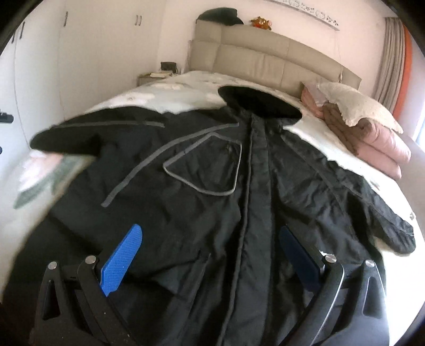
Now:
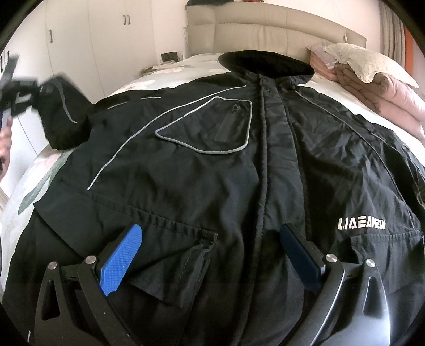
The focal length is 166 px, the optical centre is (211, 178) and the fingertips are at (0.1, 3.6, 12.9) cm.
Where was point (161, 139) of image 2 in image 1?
[168, 175]
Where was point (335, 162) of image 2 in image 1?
[299, 209]
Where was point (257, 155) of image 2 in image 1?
[241, 198]
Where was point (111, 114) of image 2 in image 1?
[122, 136]
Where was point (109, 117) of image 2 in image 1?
[120, 139]
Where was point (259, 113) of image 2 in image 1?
[246, 159]
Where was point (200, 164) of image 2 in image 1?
[200, 202]
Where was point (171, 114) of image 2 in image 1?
[175, 148]
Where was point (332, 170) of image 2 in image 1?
[295, 215]
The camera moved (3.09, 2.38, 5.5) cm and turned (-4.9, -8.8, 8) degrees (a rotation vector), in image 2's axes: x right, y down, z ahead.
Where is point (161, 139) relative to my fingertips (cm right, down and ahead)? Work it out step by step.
Match in image 1: (168, 175)
Lens distortion: small
Without the rotation = (168, 175) rotated by (4.9, 8.8, -8) degrees = (193, 165)
Shift in x = 193 - 161 = 32 px
Pixels from centre = 193 - 211 = -18 px
Depth = (focal length * move right - pixels from centre * move ahead) / shift = (166 * 3.09 - (-18) * 5.5) / 32 = (512.94 - (-99)) / 32 = 611.94 / 32 = 19.1 cm
Right of the camera ≈ -6.1 cm
Down from the camera ≈ -4.7 cm
From the fingertips = (right, down, depth) - fingertips = (-6.1, -4.7, 19.1) - (0.1, 3.6, 12.9) = (-6.2, -8.3, 6.2) cm
Between the fingers? no
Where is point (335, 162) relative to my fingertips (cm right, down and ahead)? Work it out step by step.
Match in image 1: (299, 209)
Lens distortion: too large to triangulate
Depth by eye ≈ 14.5 cm
Right of the camera ≈ 13.8 cm
Down from the camera ≈ -1.8 cm
From the fingertips = (right, down, depth) - fingertips = (13.8, -1.8, 14.5) - (0.1, 3.6, 12.9) = (13.7, -5.4, 1.6) cm
Between the fingers? no
